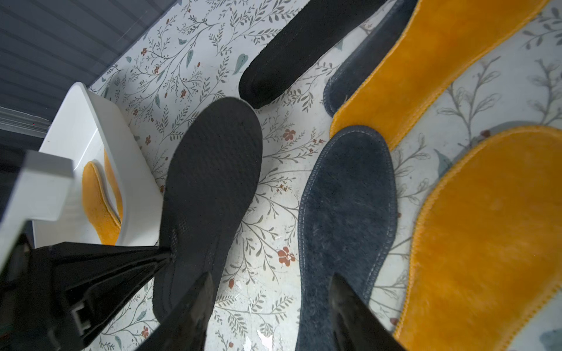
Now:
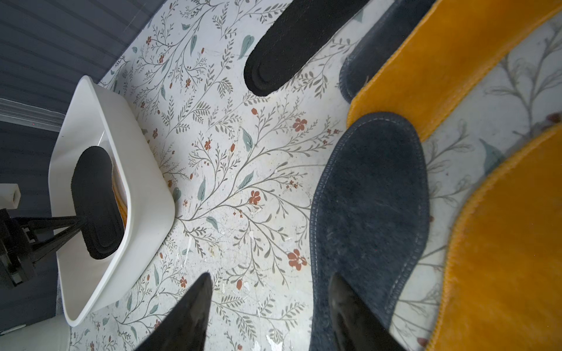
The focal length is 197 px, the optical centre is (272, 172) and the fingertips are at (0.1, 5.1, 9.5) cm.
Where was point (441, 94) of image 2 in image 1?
[404, 112]
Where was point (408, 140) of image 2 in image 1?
[379, 149]
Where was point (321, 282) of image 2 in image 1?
[308, 274]
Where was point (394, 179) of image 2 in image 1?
[369, 182]
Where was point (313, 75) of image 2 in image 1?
[301, 92]
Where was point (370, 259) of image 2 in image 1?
[350, 251]
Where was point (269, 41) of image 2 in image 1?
[263, 60]
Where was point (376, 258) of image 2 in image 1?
[355, 250]
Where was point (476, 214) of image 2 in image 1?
[433, 209]
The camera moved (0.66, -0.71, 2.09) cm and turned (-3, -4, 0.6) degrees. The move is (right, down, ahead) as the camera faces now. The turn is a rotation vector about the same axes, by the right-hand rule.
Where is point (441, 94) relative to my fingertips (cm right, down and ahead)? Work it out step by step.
Same point in image 1: (404, 112)
Lens distortion: small
Corrected for the turn = (404, 112) rotated by (3, 4, -0.6) degrees = (427, 95)
Disparity in x = 427 − 441 = -14 px
Pixels from centre = 427 − 272 = 155 px
Depth = (focal length × move right − pixels from centre × move ahead) / disparity = (197 × 0.66 − 155 × 2.09) / (-14) = (130.02 − 323.95) / (-14) = -193.93 / (-14) = 13.9 cm
Right of the camera ≈ 12.0 cm
Down from the camera ≈ -5.1 cm
From the fingertips = (right, down, depth) − fingertips = (12.0, -5.1, 13.9) − (0.1, 5.1, 9.5) = (11.9, -10.2, 4.4) cm
Between the fingers? no
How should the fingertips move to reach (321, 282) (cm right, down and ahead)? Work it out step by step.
Same point in image 1: (308, 274)
Lens distortion: small
Corrected for the turn = (308, 274) rotated by (3, 4, -0.6) degrees = (322, 262)
Disparity in y = 262 − 282 = -20 px
Pixels from centre = 262 − 172 = 90 px
Depth = (focal length × move down − pixels from centre × move ahead) / disparity = (197 × (-0.71) − 90 × 2.09) / (-20) = (-139.87 − 188.1) / (-20) = -327.97 / (-20) = 16.4 cm
Right of the camera ≈ 4.1 cm
Down from the camera ≈ 8.5 cm
From the fingertips = (right, down, depth) − fingertips = (4.1, 8.5, 16.4) − (0.1, 5.1, 9.5) = (4.0, 3.4, 6.9) cm
Between the fingers? no
